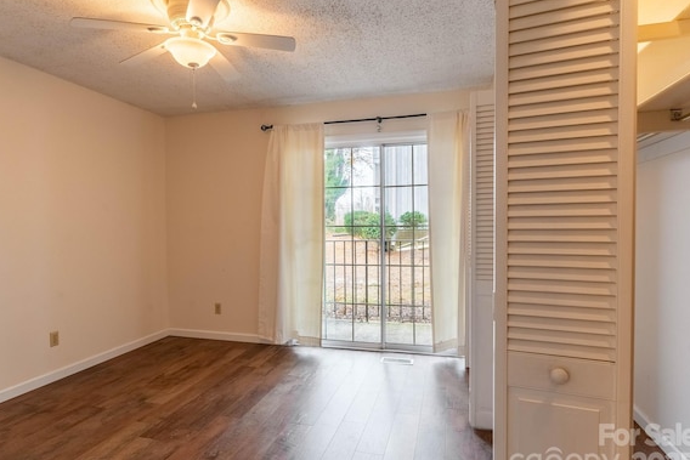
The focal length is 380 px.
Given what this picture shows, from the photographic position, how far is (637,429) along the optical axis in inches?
87.5

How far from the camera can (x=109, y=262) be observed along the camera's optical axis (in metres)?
3.46

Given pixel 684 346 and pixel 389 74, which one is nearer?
pixel 684 346

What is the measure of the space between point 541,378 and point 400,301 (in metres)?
2.68

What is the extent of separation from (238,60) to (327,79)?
0.74m

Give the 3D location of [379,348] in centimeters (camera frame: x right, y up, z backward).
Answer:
(33, -115, -368)

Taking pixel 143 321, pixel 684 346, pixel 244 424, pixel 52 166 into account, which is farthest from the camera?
pixel 143 321

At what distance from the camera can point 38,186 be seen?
2837mm

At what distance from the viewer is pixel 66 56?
2.62 m

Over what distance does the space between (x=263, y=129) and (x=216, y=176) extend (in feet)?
2.35

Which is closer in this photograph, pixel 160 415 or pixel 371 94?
pixel 160 415

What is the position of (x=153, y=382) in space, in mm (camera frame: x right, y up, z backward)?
(-1478, -1180, -2884)

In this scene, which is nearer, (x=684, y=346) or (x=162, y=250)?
(x=684, y=346)

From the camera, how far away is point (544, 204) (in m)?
1.01

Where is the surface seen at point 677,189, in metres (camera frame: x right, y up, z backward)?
(1.62, 0.19, -1.91)

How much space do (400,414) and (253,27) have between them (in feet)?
8.34

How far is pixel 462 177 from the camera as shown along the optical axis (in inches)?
132

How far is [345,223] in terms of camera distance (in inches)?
149

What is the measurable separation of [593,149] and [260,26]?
198 cm

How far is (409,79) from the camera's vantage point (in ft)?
10.4

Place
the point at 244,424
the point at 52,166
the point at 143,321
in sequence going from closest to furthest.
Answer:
the point at 244,424, the point at 52,166, the point at 143,321

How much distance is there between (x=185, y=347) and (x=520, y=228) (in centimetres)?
361

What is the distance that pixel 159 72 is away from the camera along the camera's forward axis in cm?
289
